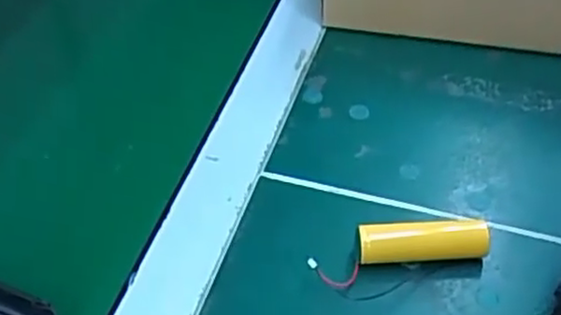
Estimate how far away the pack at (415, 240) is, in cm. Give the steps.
Edge pixels: (358, 245), (490, 239)
Real size ≈ 7.4 cm
Size in the image = sqrt((490 - 358)^2 + (245 - 239)^2) = 132 px
Focal length ≈ 690 px
Distance = focal length * real size / size in the image = 690 * 7.4 / 132 = 38.7 cm
